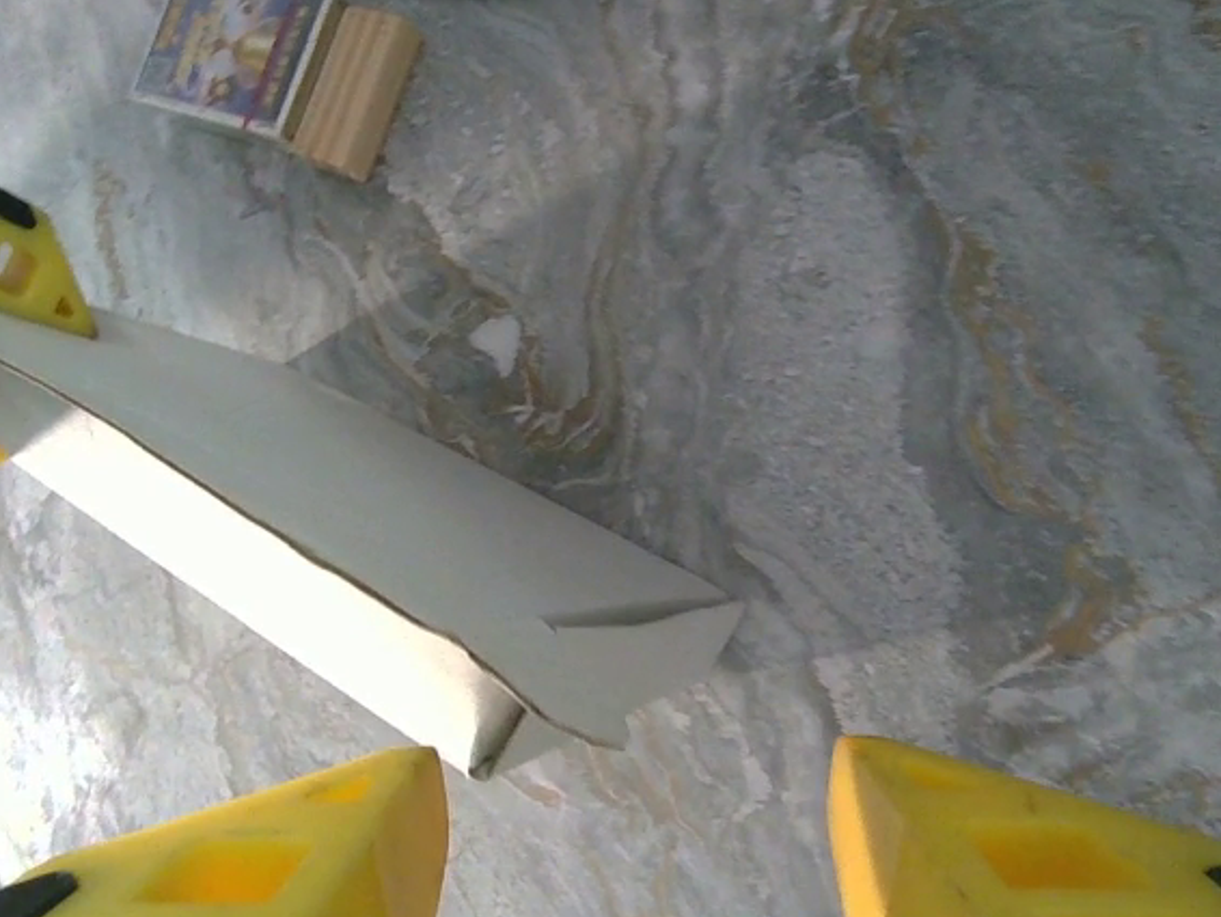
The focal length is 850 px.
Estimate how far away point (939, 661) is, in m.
0.23
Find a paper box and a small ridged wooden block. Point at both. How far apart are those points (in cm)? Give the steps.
Paper box: at (484, 618), depth ≈ 13.8 cm
Small ridged wooden block: at (374, 50), depth ≈ 31.0 cm
Offset in the image plane ≈ 19.2 cm
Depth offset = 31.0 − 13.8 = 17.2 cm
Straight-line distance = √(offset in the image plane² + depth offset²) = √(19.2² + 17.2²) = 25.8 cm
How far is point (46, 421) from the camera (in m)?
0.18
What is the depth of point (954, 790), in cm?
7.7
